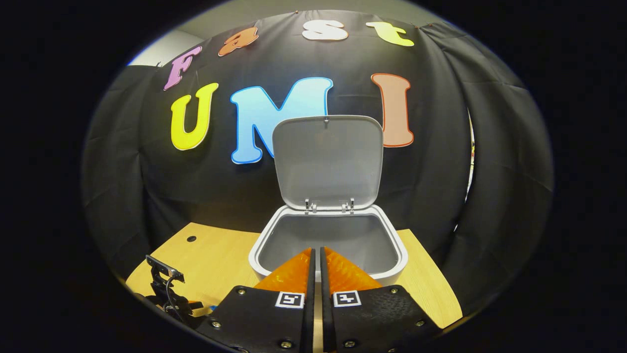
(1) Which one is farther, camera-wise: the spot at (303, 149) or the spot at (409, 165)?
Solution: It's the spot at (409, 165).
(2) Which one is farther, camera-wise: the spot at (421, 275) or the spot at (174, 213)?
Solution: It's the spot at (174, 213).
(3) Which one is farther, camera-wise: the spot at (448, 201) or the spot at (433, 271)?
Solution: It's the spot at (448, 201).
